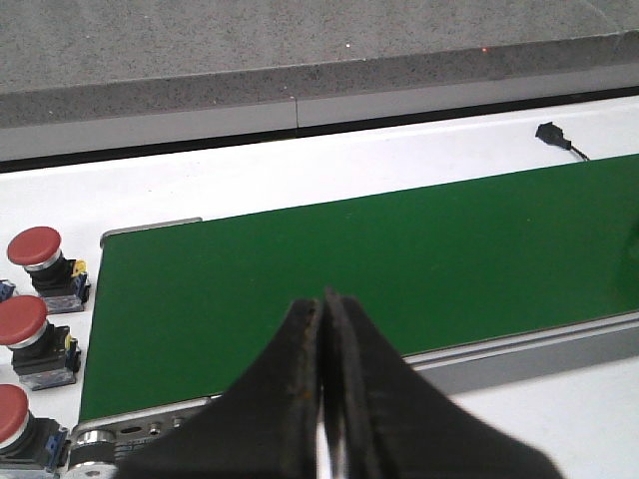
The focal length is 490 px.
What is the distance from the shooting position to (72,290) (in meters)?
0.402

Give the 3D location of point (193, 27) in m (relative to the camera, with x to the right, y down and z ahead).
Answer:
(-0.150, -0.224, 0.581)

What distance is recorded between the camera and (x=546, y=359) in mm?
349

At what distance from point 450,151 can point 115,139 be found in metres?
0.380

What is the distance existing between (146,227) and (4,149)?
26.4 centimetres

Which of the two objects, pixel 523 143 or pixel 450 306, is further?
pixel 523 143

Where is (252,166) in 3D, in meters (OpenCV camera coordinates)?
(-0.077, -0.058, 0.551)

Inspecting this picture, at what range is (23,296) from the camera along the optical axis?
13.40 inches

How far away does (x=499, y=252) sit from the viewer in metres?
0.367

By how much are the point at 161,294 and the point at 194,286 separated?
0.023 m

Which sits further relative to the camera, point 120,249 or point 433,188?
point 433,188

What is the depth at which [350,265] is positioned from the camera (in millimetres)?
363

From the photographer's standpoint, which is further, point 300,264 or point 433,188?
point 433,188

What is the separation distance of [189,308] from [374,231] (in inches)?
5.96

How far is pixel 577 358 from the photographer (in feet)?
1.175

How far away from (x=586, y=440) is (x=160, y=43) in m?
0.545

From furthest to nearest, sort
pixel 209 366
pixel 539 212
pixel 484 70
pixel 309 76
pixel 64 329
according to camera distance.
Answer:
1. pixel 484 70
2. pixel 309 76
3. pixel 539 212
4. pixel 64 329
5. pixel 209 366

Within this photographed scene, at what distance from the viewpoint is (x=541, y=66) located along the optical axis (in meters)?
0.574

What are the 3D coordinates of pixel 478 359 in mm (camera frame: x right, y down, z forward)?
(106, 96, 331)

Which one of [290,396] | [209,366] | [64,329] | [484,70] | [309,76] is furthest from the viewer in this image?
[484,70]

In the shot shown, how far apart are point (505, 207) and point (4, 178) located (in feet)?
1.697

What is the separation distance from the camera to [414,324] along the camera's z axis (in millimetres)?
327

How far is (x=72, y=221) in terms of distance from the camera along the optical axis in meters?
0.493
